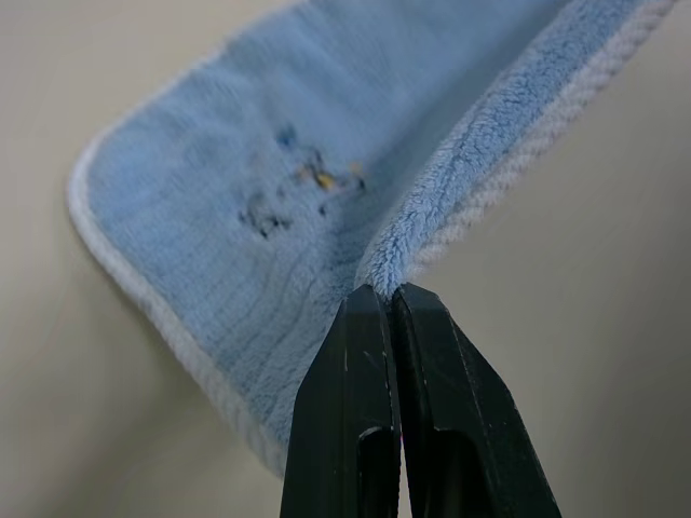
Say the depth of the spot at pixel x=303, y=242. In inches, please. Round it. 6 inches
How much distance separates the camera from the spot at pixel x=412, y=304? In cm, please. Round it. 8 centimetres
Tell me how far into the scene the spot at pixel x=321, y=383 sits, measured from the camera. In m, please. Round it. 0.07 metres
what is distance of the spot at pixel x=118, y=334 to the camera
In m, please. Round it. 0.16 metres
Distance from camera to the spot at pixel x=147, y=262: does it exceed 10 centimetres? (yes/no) yes
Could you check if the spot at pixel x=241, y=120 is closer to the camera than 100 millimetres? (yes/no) no
